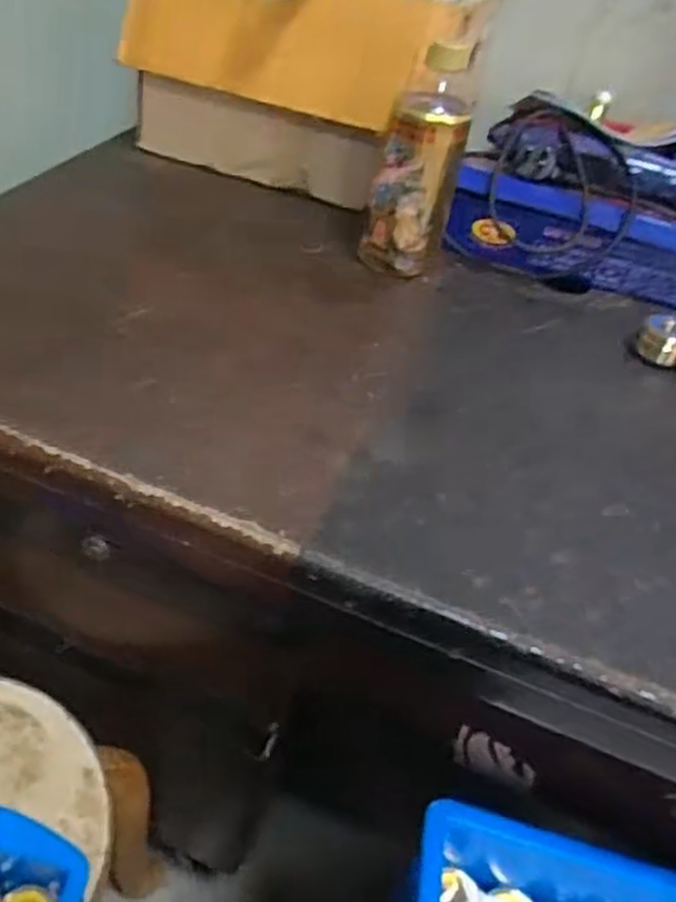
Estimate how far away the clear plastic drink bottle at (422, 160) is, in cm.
63.0
